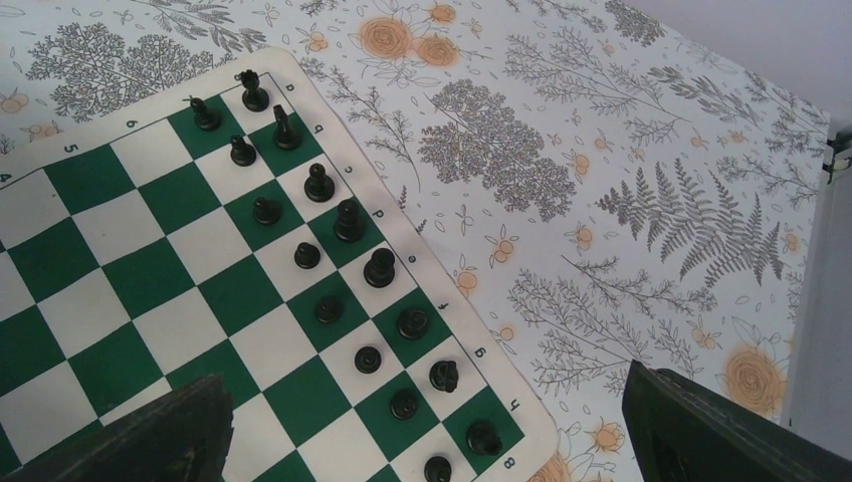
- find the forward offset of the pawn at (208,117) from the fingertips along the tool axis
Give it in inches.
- The pawn at (208,117): 8.4 inches.
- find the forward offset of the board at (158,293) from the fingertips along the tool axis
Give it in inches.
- The board at (158,293): 5.4 inches.
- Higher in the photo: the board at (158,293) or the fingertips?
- The board at (158,293) is higher in the photo.
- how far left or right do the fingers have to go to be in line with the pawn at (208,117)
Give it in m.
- From here, 0.151 meters left.
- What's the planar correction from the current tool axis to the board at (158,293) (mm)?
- Shift 163 millimeters left and 61 millimeters down.
